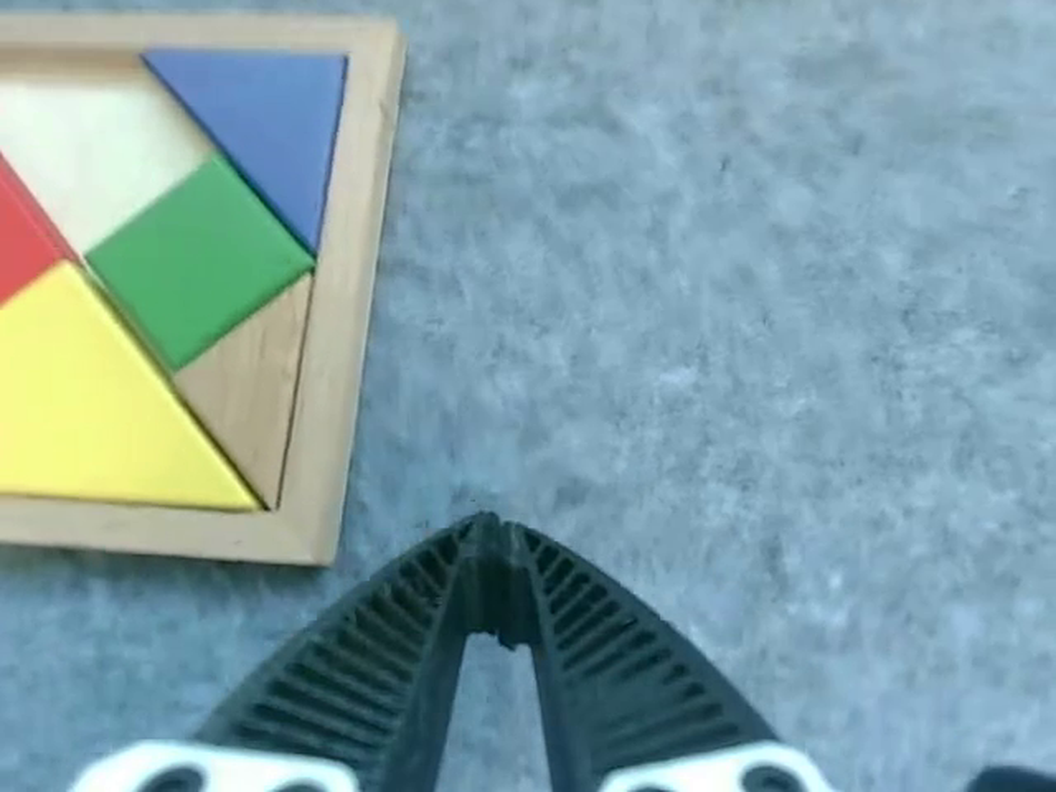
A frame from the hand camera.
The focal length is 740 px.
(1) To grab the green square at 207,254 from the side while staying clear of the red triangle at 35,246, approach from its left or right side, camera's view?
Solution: right
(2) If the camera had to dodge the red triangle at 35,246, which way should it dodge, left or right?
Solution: right
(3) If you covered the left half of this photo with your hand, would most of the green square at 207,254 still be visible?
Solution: no
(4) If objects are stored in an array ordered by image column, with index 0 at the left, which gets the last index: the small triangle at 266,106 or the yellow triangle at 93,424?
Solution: the small triangle
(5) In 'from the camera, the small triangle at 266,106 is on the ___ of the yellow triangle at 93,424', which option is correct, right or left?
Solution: right
